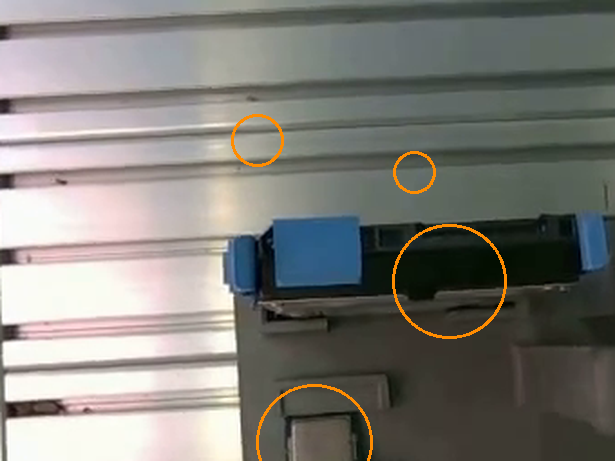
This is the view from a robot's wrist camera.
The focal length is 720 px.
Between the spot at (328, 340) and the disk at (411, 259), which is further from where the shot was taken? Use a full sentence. Depth comparison of the disk at (411, 259) and the spot at (328, 340): the farther is the spot at (328, 340).
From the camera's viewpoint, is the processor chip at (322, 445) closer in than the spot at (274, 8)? Yes
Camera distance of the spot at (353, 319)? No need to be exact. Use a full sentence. From the viewpoint of this photo, the spot at (353, 319) is 363 millimetres away.
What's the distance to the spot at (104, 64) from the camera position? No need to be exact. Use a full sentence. From where the picture was taken, the spot at (104, 64) is about 400 millimetres away.
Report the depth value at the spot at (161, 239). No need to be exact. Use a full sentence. The estimated depth of the spot at (161, 239) from the camera is 384 millimetres.
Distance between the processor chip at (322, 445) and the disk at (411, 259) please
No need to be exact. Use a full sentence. The vector from the processor chip at (322, 445) to the disk at (411, 259) has a length of 162 millimetres.
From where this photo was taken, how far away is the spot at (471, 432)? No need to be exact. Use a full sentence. From the viewpoint of this photo, the spot at (471, 432) is 353 millimetres away.
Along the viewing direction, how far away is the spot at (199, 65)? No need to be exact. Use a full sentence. Relative to the camera, the spot at (199, 65) sits at a depth of 397 millimetres.
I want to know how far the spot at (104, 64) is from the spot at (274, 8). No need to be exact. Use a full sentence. A string stretched from the spot at (104, 64) to the spot at (274, 8) would measure 96 millimetres.
